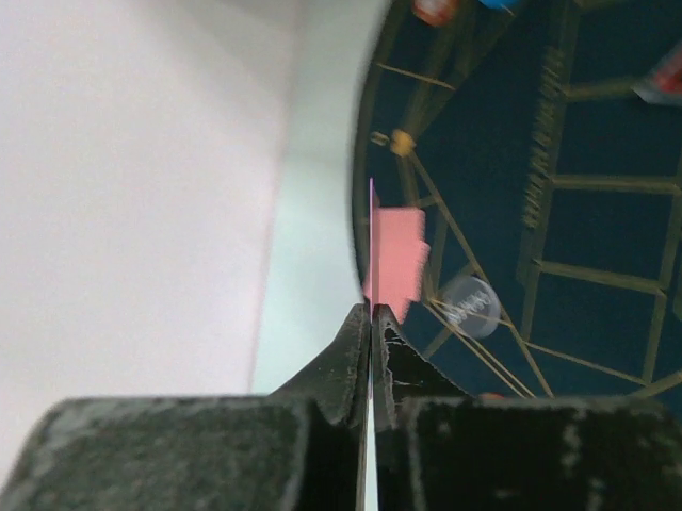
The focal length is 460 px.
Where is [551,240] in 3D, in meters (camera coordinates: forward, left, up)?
(0.326, -0.156, 0.011)

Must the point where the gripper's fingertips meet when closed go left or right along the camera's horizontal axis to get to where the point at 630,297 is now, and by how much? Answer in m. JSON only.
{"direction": "right", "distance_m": 0.178}

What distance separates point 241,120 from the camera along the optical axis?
0.615 meters

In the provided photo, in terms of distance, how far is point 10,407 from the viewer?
1.804 feet

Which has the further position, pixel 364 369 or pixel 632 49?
pixel 632 49

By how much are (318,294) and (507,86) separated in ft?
1.086

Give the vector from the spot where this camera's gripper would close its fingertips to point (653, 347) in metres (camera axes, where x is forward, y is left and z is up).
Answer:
(0.121, -0.186, -0.040)

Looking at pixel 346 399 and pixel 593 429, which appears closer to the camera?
pixel 593 429

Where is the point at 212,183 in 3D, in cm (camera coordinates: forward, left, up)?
(61.4, 16.6, 9.4)

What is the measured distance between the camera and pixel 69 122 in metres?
0.510

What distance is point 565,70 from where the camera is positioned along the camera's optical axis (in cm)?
32.0

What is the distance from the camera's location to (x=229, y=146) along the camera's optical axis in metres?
0.615

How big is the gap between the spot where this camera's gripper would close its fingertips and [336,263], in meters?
0.401

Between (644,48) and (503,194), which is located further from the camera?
(503,194)

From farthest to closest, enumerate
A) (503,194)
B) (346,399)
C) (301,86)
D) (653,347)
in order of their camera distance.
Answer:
(301,86)
(503,194)
(653,347)
(346,399)

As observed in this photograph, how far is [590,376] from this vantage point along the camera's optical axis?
302 millimetres

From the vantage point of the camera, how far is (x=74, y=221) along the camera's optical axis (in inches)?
21.11

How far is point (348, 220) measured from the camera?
1.723 ft

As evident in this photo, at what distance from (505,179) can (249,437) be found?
36.2cm

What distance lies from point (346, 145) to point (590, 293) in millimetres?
324

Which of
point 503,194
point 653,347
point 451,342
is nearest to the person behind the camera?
point 653,347

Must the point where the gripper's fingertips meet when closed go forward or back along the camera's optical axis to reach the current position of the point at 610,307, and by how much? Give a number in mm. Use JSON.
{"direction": "forward", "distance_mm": 143}

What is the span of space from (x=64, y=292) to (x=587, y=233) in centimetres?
54.8

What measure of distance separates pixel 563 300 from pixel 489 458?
1.070 ft

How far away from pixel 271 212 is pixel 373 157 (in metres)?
0.232

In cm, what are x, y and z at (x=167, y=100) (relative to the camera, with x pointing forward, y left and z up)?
(55.8, 20.3, 18.3)

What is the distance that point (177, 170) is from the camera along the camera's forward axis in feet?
1.923
